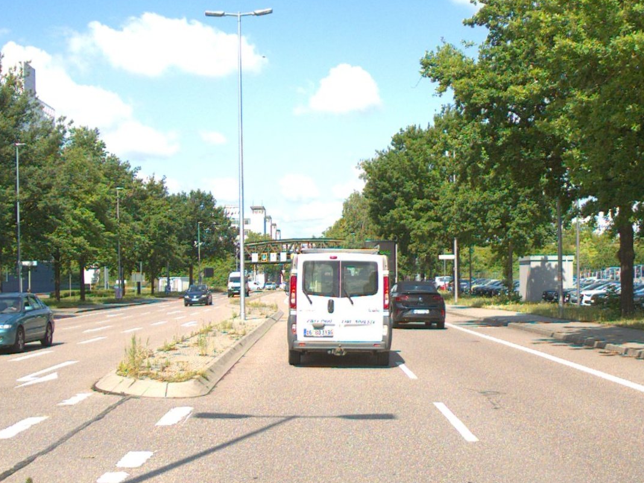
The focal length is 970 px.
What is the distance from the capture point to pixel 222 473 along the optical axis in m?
7.68

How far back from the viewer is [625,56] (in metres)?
19.9

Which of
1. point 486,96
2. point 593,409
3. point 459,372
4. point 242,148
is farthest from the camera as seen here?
point 242,148

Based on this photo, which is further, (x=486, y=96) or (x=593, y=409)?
(x=486, y=96)

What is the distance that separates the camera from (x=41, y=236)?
7248cm

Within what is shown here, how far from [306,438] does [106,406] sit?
3.46m

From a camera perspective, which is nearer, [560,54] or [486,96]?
[560,54]

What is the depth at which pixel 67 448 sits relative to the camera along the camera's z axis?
28.8 ft

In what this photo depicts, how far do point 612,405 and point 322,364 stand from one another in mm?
6498

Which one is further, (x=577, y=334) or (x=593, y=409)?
(x=577, y=334)

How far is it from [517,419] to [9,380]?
8752mm

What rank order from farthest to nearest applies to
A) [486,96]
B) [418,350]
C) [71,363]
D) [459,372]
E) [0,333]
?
[486,96]
[0,333]
[418,350]
[71,363]
[459,372]

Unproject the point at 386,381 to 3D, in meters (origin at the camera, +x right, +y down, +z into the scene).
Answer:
(0.98, 2.02, 14.61)

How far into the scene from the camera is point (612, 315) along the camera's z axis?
105 ft

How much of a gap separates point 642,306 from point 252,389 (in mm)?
22874

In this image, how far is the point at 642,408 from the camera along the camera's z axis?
11893mm

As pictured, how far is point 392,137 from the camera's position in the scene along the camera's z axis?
250 ft

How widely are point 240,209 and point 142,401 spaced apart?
71.7ft

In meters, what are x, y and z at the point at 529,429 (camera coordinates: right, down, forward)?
(2.21, 1.90, 10.25)

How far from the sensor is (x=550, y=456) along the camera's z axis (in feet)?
27.9

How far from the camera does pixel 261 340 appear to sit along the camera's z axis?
24.0 metres

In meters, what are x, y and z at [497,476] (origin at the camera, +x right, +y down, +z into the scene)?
(1.38, 1.76, 7.59)

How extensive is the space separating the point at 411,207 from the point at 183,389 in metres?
57.7
